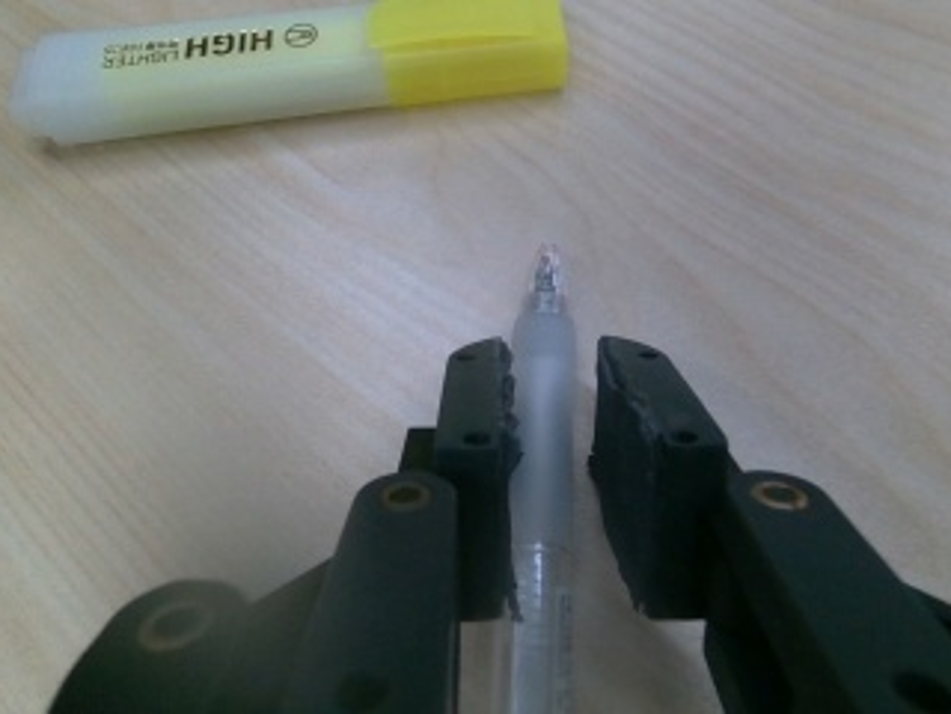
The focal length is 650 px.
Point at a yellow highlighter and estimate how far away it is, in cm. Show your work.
Pixel: (298, 60)
Opposite edges: (11, 95), (564, 38)
Span in the image = sqrt((564 - 11)^2 + (95 - 38)^2) = 556 px
True span: about 11.8 cm
Distance from the camera = focal length * true span / span in the image = 650 * 11.8 / 556 = 13.8 cm
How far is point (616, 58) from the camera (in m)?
0.15
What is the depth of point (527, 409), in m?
0.10
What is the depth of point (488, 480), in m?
0.07
